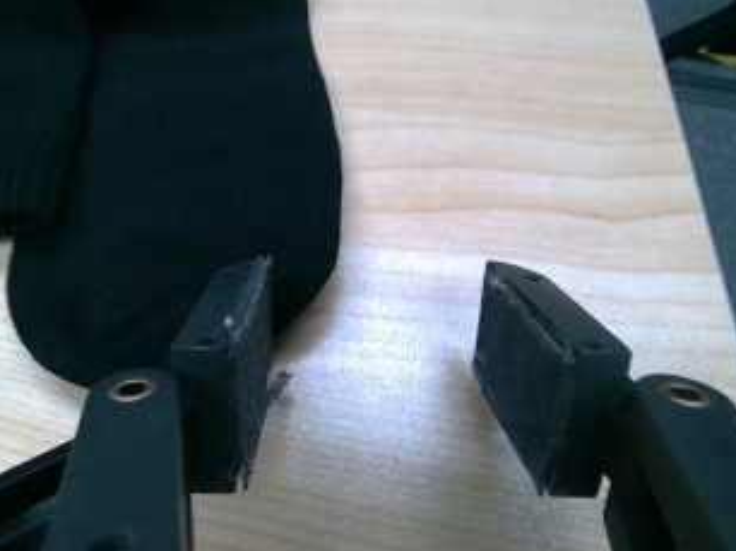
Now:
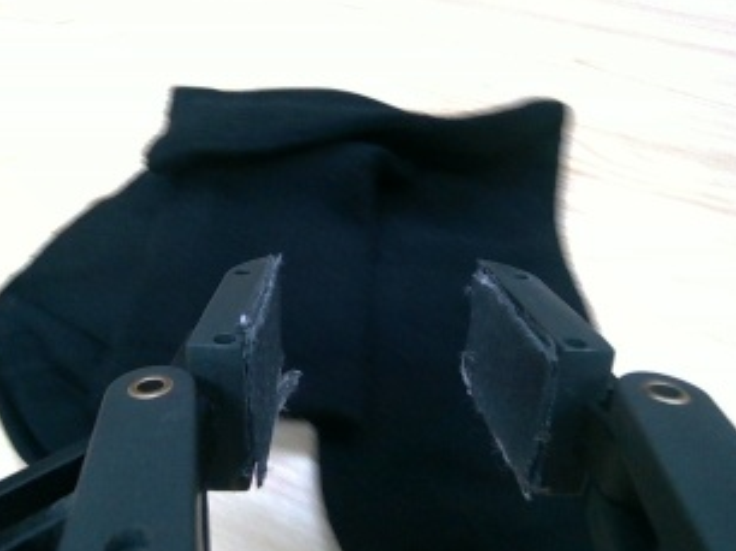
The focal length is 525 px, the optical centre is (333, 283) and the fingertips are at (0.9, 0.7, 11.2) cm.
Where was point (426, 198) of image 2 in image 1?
[164, 14]
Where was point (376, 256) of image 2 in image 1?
[93, 73]
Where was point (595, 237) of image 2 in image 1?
[354, 33]
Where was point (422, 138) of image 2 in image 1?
out of view
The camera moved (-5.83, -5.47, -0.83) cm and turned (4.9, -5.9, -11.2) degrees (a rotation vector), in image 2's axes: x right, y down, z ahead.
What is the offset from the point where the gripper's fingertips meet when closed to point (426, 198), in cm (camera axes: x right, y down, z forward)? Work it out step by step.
Same point in image 1: (164, 14)
Lens distortion: small
Corrected for the turn = (164, 14) rotated by (-4.9, 5.9, 11.2) degrees = (274, 53)
Shift in x = 274 - 426 = -152 px
Pixels from centre = 274 - 333 = -59 px
Depth = (focal length * move right - pixels from centre * move ahead) / shift = (525 * (-5.83) - (-59) * (-0.83)) / (-152) = (-3060.75 - 48.97) / (-152) = -3109.72 / (-152) = 20.5 cm
Right of the camera = (x - centre x) * depth / focal length = (426 - 333) * 20.5 / 525 = 3.6 cm
Down from the camera = (y - centre y) * depth / focal length = (198 - 283) * 20.5 / 525 = -3.3 cm
From the fingertips = (right, down, depth) - fingertips = (3.6, -3.3, 20.5) - (0.9, 0.7, 11.2) = (2.7, -4.0, 9.3) cm
If I closed now, would that point be between the fingertips? no
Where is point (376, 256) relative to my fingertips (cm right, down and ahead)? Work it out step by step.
Same point in image 1: (93, 73)
Lens distortion: small
Corrected for the turn = (93, 73) rotated by (-4.9, 5.9, 11.2) degrees = (199, 95)
Shift in x = 199 - 376 = -177 px
Pixels from centre = 199 - 333 = -134 px
Depth = (focal length * move right - pixels from centre * move ahead) / shift = (525 * (-5.83) - (-134) * (-0.83)) / (-177) = (-3060.75 - 111.22) / (-177) = -3171.97 / (-177) = 17.9 cm
Right of the camera = (x - centre x) * depth / focal length = (376 - 333) * 17.9 / 525 = 1.5 cm
Down from the camera = (y - centre y) * depth / focal length = (256 - 283) * 17.9 / 525 = -0.9 cm
From the fingertips = (right, down, depth) - fingertips = (1.5, -0.9, 17.9) - (0.9, 0.7, 11.2) = (0.6, -1.6, 6.7) cm
If I closed now, would that point be between the fingertips? no
